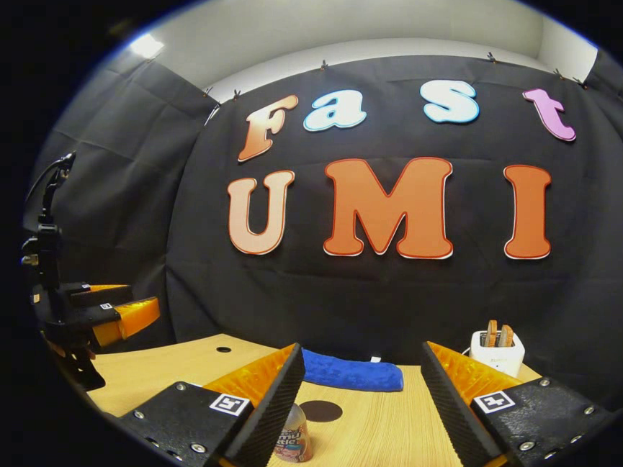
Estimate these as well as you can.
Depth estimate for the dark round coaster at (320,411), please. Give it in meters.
Approx. 0.327 meters
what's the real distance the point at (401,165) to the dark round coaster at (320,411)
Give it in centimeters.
Approx. 69.4 centimeters
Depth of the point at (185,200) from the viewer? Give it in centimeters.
Approx. 95.8 centimeters
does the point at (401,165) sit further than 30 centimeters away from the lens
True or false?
True
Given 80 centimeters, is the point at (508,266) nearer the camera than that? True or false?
True
